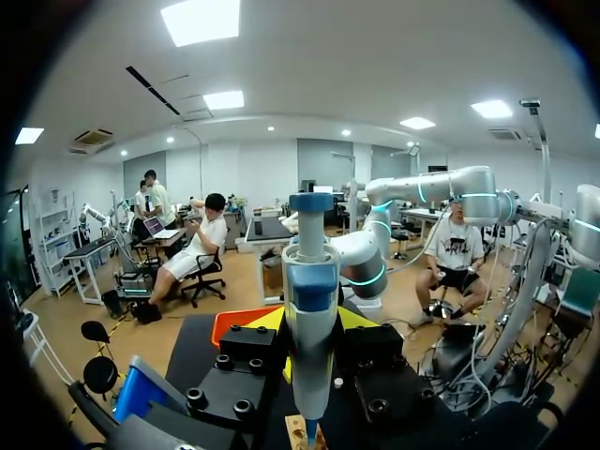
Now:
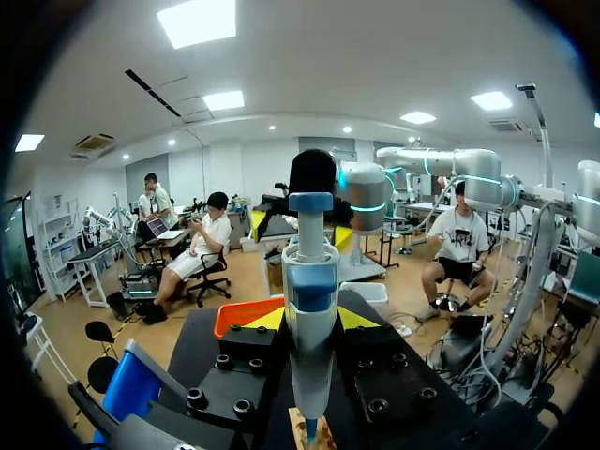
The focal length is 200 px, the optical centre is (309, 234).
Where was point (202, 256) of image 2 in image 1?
[198, 257]
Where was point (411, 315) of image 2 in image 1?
[404, 321]
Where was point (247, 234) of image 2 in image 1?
[242, 235]
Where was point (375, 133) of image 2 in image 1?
[373, 137]
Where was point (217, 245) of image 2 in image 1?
[212, 246]
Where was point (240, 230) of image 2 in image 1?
[236, 230]
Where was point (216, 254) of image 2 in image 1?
[211, 255]
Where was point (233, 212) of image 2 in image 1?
[230, 212]
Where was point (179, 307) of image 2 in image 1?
[173, 306]
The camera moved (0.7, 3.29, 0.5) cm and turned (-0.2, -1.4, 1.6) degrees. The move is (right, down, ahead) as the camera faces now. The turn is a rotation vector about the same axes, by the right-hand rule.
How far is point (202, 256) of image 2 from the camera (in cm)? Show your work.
In image 1: (198, 257)
Lens distortion: too large to triangulate
Estimated depth ~ 185.9 cm
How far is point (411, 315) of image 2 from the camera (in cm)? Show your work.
In image 1: (404, 321)
Lens distortion: too large to triangulate
Estimated depth ~ 161.0 cm
